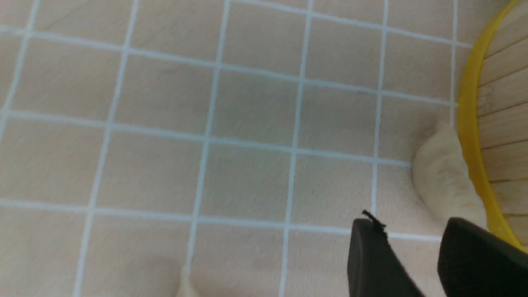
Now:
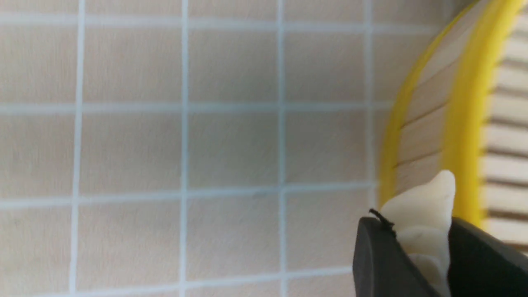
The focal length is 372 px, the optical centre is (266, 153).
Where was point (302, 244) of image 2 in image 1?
[389, 139]
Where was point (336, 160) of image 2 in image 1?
[426, 78]
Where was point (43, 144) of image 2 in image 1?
[201, 16]
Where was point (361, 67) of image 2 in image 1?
[457, 6]
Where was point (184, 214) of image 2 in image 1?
[301, 95]
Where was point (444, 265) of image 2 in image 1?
on the gripper
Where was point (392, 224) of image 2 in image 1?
on the gripper
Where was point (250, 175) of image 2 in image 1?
[356, 76]
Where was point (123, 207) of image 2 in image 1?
[255, 79]
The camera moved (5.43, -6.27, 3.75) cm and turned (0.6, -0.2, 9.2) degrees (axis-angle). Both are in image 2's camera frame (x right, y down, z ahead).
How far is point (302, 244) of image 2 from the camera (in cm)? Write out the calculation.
Match in image 1: (389, 139)
Lens distortion: small
Corrected for the turn = (389, 139) rotated by (-0.6, 0.2, -9.2) degrees = (387, 123)
Shift in y = 123 − 244 = -121 px
Pixels from centre = 123 − 153 = -30 px
Depth = (focal length × move down − pixels from centre × move ahead) ÷ shift = (372 × (-6.27) − (-30) × 3.75) ÷ (-121) = (-2332.44 − (-112.5)) ÷ (-121) = -2219.94 ÷ (-121) = 18.3 cm
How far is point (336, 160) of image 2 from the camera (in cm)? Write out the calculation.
Match in image 1: (426, 78)
Lens distortion: small
Corrected for the turn = (426, 78) rotated by (-0.6, 0.2, -9.2) degrees = (413, 57)
Shift in y = 57 − 160 = -103 px
Pixels from centre = 57 − 153 = -96 px
Depth = (focal length × move down − pixels from centre × move ahead) ÷ shift = (372 × (-6.27) − (-96) × 3.75) ÷ (-103) = (-2332.44 − (-360)) ÷ (-103) = -1972.44 ÷ (-103) = 19.1 cm
